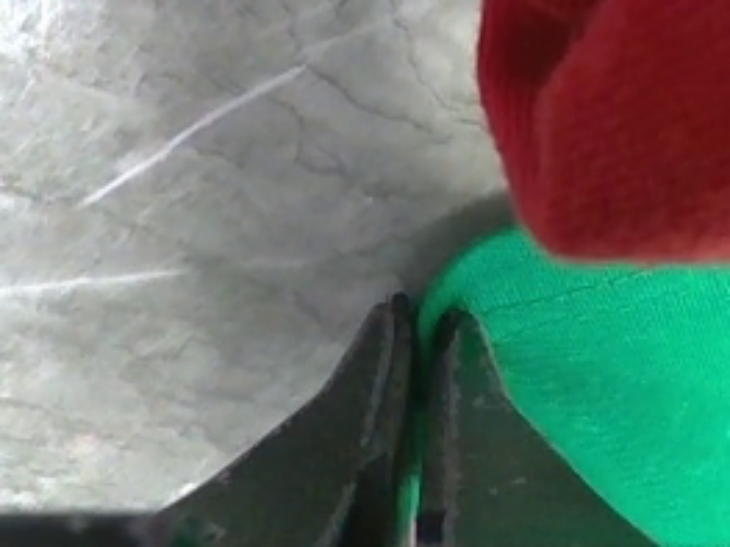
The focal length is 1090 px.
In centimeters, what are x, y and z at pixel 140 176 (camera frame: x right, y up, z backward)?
(-2.7, 1.2, -13.6)

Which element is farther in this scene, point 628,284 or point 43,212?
point 628,284

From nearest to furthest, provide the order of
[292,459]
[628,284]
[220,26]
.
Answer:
[292,459] < [220,26] < [628,284]

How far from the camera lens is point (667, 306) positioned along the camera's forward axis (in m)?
0.16

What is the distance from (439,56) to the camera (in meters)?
0.14

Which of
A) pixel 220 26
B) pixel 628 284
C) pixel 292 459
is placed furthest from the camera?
pixel 628 284

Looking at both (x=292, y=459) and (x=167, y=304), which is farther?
(x=167, y=304)

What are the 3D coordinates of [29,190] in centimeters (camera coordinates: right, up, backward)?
(-4.0, 1.0, -13.4)

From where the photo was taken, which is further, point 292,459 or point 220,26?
point 220,26

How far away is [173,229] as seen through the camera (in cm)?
14.0

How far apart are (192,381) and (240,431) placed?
0.01m

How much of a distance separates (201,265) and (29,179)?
0.02 m

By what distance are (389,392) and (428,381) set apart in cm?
1.3

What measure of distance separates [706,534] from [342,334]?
77mm

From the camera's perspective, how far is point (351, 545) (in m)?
0.08

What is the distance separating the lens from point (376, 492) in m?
0.09

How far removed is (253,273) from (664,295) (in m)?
0.06

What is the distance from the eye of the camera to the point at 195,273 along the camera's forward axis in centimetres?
14.4

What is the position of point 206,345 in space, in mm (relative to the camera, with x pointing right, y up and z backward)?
(-21, -9, -150)

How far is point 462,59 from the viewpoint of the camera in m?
0.14

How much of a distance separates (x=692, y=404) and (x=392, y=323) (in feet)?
0.20

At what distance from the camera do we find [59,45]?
12.6 cm

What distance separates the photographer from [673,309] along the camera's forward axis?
16.1 centimetres
